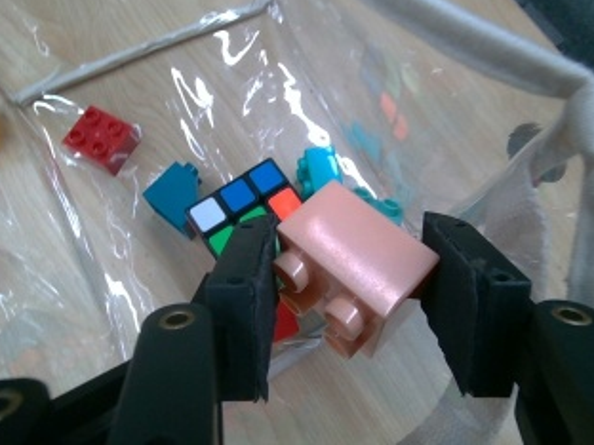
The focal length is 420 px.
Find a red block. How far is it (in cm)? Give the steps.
Pixel: (101, 137)
Edge pixels: (90, 158), (115, 116)
Span in the image = sqrt((115 - 90)^2 + (158 - 116)^2) = 49 px
Actual span: about 3.1 cm
Depth = focal length * actual span / span in the image = 420 * 3.1 / 49 = 26.6 cm
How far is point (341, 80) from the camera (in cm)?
31.7
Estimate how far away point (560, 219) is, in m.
0.304
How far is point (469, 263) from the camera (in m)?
0.075
